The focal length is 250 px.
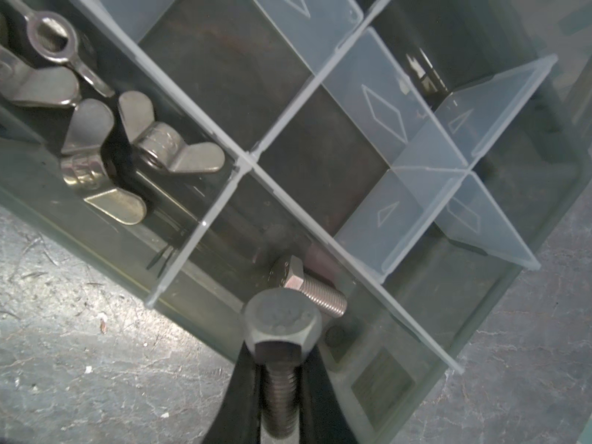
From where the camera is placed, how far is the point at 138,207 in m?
0.116

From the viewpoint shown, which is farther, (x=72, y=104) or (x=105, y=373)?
(x=105, y=373)

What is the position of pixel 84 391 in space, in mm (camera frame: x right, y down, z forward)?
(-121, 91, 139)

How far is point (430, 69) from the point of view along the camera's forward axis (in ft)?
0.523

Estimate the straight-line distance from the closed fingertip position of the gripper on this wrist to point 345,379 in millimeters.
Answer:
109

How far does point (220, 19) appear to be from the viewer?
0.123 meters

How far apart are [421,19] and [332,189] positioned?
0.102 meters

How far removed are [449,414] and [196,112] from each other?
292 millimetres

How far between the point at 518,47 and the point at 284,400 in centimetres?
17.5

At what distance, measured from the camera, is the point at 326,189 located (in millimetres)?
157

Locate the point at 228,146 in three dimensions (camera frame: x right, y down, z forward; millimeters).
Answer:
(-23, -24, 83)

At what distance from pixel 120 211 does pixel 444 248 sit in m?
0.204

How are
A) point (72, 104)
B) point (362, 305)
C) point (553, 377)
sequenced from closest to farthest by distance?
point (72, 104), point (362, 305), point (553, 377)

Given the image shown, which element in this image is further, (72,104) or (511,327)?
(511,327)

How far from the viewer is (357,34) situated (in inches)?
3.48

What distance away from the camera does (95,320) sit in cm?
13.4

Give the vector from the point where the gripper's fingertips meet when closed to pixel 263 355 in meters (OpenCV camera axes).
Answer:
(-0.001, -0.016, -0.033)

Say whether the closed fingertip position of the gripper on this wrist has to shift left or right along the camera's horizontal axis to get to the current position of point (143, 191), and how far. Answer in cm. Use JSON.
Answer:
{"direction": "left", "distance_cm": 7.4}

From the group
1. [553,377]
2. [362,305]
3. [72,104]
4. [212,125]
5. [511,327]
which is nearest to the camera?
[212,125]

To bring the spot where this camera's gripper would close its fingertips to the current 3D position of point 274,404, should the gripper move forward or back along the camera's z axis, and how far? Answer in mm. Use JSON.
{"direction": "back", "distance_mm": 31}

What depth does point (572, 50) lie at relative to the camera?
0.191 m

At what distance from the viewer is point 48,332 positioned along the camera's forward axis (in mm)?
128

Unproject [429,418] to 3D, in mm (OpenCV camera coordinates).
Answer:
(111, 154, 223)

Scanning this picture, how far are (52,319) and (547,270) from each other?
0.364 meters

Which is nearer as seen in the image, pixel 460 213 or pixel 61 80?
pixel 61 80

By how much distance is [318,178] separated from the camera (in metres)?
0.154

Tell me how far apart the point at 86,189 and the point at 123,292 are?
5.8 cm
